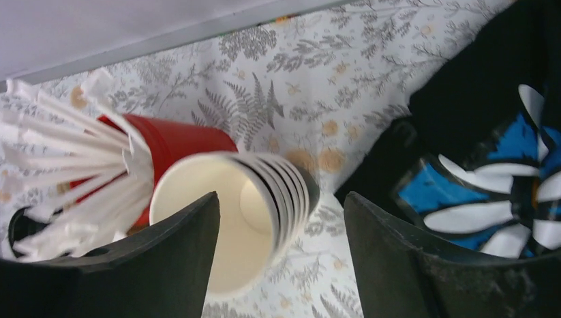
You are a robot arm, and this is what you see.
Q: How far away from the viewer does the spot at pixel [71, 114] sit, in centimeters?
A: 25.4
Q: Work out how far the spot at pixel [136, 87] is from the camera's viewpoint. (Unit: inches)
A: 17.5
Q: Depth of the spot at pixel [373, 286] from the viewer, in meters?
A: 0.101
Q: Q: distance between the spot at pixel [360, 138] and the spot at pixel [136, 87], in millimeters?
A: 336
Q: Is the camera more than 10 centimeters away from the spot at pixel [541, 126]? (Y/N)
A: Y
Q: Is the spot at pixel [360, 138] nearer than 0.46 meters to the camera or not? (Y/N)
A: Y
